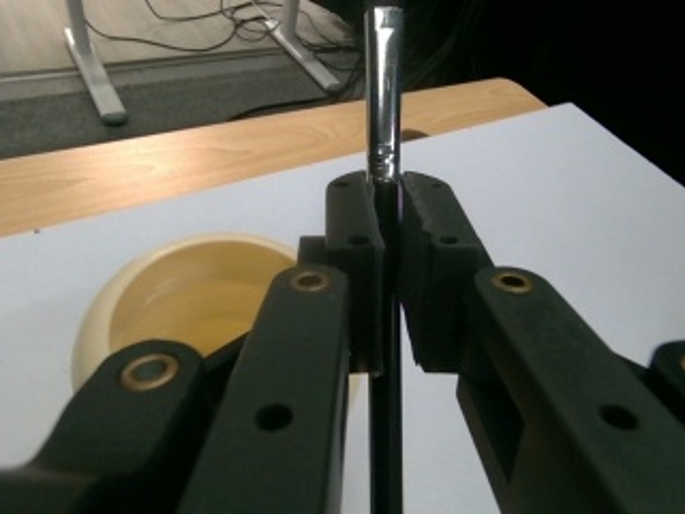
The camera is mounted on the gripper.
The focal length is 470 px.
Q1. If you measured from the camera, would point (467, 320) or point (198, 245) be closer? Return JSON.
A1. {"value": "point (467, 320)"}

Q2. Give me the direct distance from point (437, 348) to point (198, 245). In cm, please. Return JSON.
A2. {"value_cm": 12.7}

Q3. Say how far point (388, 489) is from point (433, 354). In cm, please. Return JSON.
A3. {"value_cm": 3.4}

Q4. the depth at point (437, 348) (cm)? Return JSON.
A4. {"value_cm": 9.0}

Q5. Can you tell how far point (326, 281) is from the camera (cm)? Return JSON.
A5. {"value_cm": 8.0}

